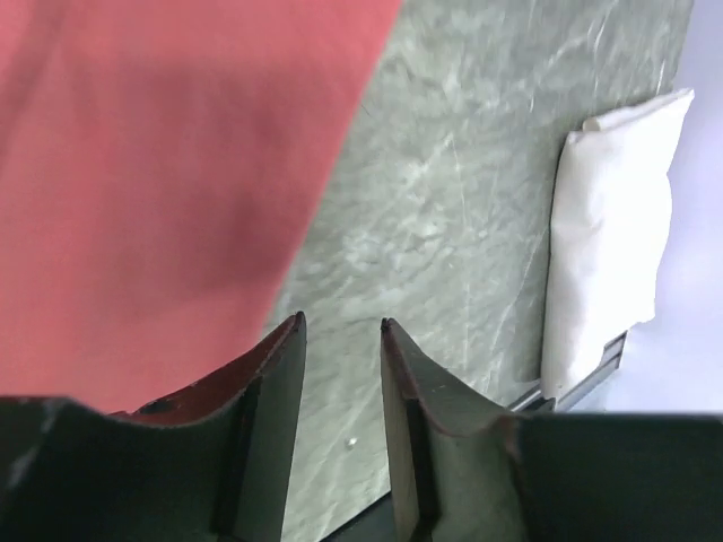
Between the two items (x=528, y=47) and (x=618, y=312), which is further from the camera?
(x=618, y=312)

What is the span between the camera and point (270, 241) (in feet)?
0.685

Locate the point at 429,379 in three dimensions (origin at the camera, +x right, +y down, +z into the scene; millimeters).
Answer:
(15, 22, 93)

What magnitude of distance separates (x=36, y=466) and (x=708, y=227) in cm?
61.6

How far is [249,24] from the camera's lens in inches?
6.78

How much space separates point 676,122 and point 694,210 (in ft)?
0.405

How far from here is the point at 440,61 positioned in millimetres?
241

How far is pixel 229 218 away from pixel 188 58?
0.064 metres

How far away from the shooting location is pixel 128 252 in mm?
171

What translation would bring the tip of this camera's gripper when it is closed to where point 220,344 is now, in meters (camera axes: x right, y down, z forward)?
(-0.060, 0.016, 0.059)

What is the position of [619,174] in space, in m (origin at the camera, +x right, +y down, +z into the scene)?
(0.215, -0.082, 0.362)

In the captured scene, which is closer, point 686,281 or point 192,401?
point 192,401

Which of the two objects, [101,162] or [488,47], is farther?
[488,47]

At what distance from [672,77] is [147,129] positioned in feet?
1.663

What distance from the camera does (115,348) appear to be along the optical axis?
17.9cm

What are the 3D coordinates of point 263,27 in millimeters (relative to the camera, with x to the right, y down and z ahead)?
(-39, -99, 176)

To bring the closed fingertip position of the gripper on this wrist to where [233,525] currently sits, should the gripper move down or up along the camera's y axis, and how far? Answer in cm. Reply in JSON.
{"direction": "down", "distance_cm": 2.3}

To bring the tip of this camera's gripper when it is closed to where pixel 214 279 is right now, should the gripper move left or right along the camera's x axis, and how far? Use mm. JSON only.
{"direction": "left", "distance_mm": 59}

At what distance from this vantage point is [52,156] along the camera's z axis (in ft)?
0.478

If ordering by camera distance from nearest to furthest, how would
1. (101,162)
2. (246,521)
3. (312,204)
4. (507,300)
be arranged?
(246,521)
(101,162)
(312,204)
(507,300)

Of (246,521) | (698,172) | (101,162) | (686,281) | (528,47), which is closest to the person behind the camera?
(246,521)

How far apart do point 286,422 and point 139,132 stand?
0.122m

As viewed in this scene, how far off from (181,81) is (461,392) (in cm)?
14.9

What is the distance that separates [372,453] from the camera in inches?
12.39

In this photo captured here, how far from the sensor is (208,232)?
18.8 centimetres

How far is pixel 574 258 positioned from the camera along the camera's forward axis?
0.376 m

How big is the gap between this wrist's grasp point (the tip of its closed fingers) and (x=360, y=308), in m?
0.112
